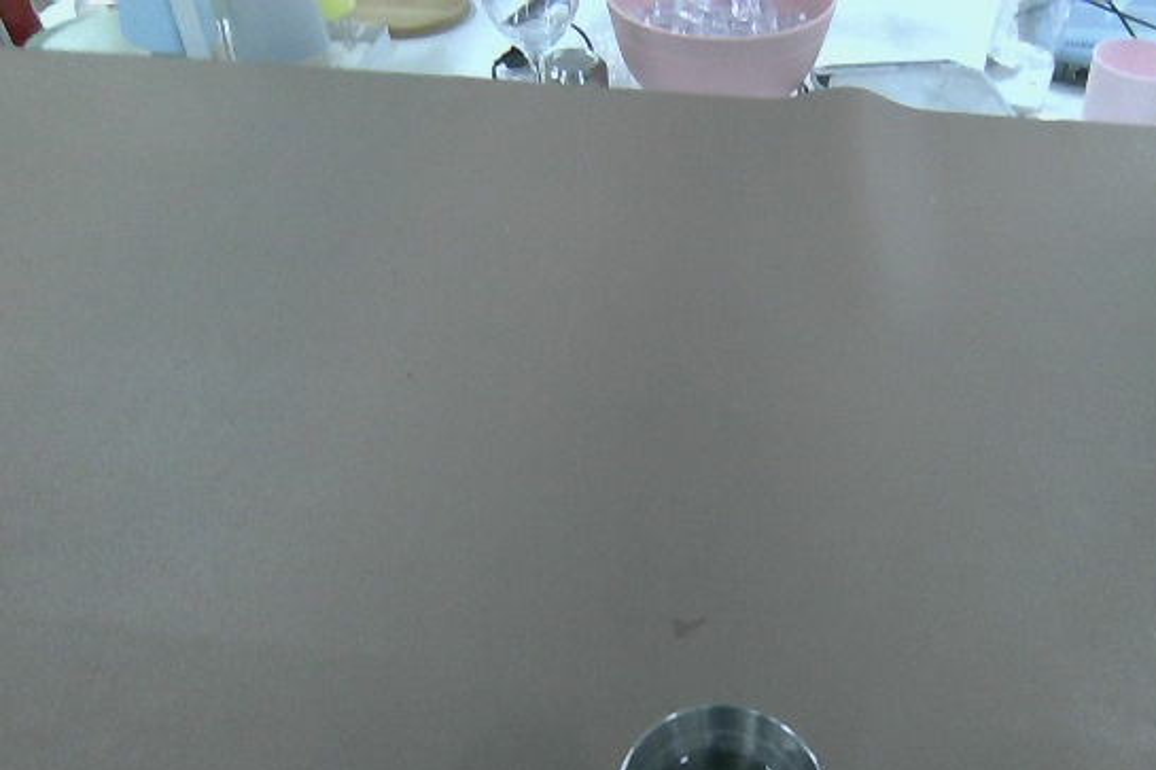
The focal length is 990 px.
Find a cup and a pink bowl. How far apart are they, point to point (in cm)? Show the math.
Cup: at (1137, 75), depth ≈ 80.2 cm
Pink bowl: at (713, 64), depth ≈ 77.8 cm
Difference in the image plane ≈ 34.7 cm
Depth difference = 80.2 - 77.8 = 2.4 cm
Total distance = √(difference in the image plane² + depth difference²) = √(34.7² + 2.4²) = 34.8 cm
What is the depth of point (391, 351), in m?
0.509
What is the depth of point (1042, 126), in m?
0.667
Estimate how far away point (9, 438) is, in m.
0.464
